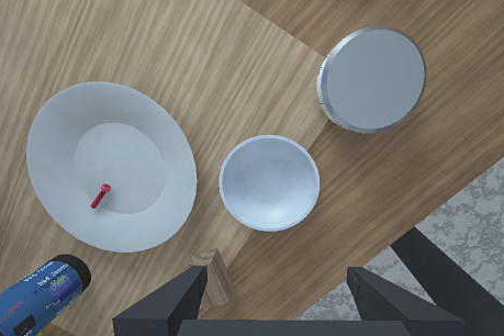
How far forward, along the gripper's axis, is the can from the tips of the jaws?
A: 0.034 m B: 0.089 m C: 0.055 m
B
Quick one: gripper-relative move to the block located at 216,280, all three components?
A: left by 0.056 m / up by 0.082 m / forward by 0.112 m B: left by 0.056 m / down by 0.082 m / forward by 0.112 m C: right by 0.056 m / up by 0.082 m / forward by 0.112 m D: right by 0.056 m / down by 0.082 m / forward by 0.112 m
B
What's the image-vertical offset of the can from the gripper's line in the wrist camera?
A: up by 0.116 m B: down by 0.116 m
A
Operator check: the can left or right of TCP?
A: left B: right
B
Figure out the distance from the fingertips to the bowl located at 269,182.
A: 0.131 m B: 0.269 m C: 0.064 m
A
